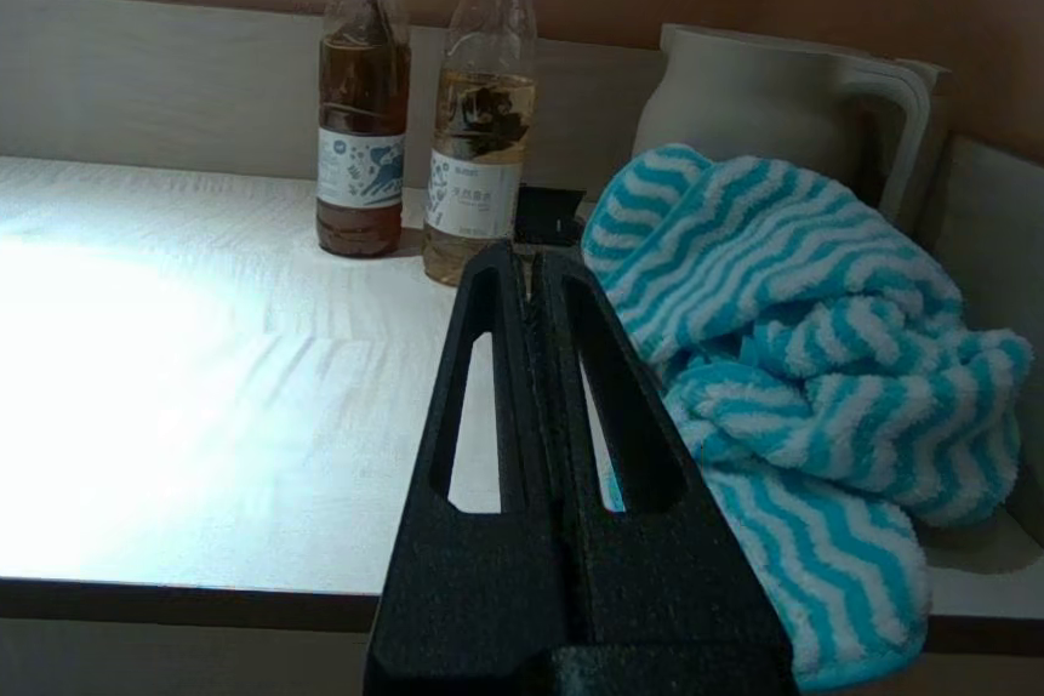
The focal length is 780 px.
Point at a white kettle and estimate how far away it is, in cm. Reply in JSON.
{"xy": [756, 95], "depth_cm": 45.0}
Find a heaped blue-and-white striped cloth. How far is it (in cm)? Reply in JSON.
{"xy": [837, 389], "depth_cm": 33.7}
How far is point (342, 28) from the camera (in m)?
0.534
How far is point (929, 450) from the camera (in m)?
0.329
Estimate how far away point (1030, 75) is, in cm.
39.8
